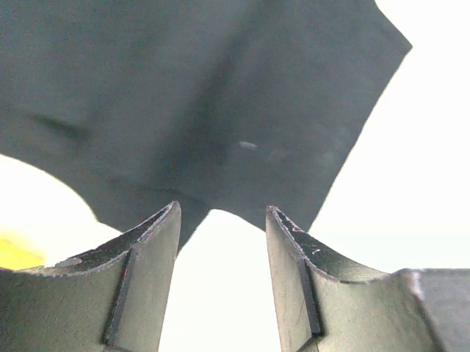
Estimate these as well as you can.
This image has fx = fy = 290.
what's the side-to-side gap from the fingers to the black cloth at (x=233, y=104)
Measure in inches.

Should be 0.2 in to the right.

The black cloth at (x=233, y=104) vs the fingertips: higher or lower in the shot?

In the shot, the black cloth at (x=233, y=104) appears higher than the fingertips.

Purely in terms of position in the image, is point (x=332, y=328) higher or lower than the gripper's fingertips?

In the image, point (x=332, y=328) appears lower than the gripper's fingertips.

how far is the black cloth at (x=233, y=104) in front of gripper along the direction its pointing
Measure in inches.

About 4.2 in, forward only.

